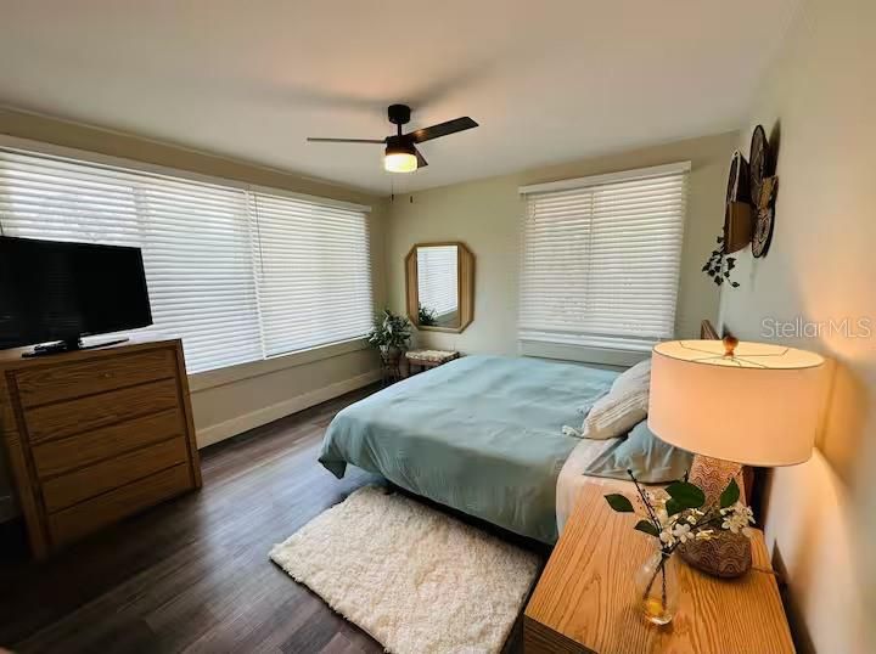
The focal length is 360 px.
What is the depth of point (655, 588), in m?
0.827
